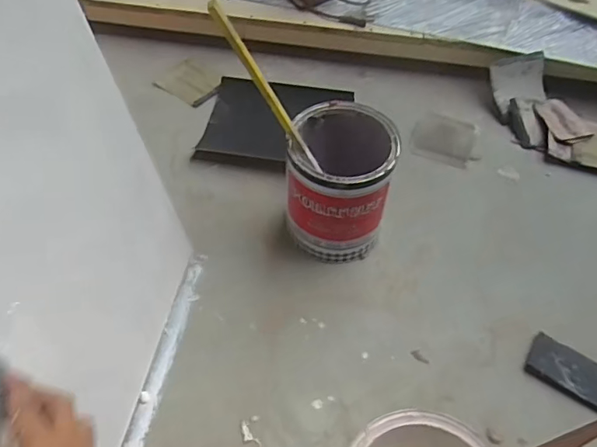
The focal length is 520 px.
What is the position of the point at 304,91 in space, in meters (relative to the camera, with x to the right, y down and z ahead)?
(0.012, -0.268, 1.051)

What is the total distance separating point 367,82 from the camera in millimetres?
1089

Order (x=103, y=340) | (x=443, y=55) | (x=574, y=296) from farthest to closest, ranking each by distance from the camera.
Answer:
(x=443, y=55), (x=574, y=296), (x=103, y=340)

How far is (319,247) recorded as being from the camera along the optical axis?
2.675ft

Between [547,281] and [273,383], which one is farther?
[547,281]

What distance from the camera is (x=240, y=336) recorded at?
0.78 m

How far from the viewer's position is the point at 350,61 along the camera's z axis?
3.566ft

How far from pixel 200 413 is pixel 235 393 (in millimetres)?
54

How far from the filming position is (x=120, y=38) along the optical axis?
1.09 meters

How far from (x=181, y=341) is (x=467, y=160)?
607 millimetres

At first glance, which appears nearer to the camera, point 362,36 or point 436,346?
point 436,346

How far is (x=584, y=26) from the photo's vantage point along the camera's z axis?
104.3cm

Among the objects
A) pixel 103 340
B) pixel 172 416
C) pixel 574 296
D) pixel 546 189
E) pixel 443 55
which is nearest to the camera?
pixel 103 340

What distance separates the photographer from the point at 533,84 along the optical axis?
1.03 meters

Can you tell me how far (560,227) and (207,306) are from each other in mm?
608

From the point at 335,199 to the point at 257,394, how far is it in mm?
295

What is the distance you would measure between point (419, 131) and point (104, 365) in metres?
0.69

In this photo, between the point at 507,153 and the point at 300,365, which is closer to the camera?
the point at 300,365

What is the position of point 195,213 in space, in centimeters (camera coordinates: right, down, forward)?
(-17.6, -1.7, 89.1)

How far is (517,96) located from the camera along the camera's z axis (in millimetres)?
1022

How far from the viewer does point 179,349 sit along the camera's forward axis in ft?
2.48

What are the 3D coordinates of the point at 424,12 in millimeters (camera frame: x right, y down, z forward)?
(258, -433, 1064)

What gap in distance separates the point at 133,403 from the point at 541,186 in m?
0.76
